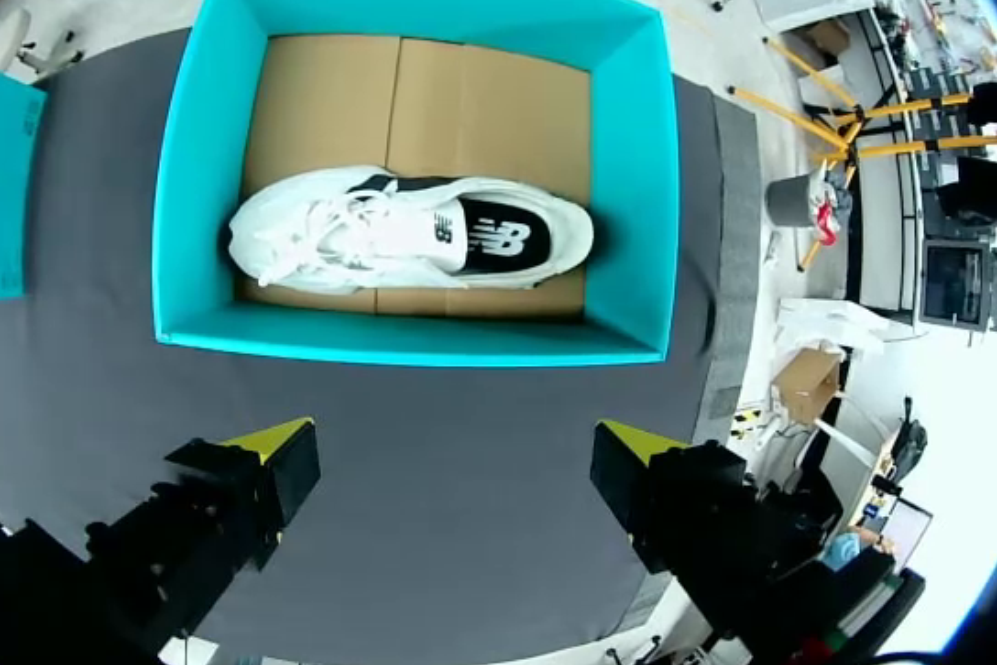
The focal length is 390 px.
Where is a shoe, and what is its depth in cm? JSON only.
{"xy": [338, 229], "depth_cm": 26.5}
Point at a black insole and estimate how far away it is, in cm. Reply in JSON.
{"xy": [508, 237], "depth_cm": 31.8}
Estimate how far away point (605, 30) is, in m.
0.28
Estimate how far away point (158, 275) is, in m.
0.20
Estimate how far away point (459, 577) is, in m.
0.41
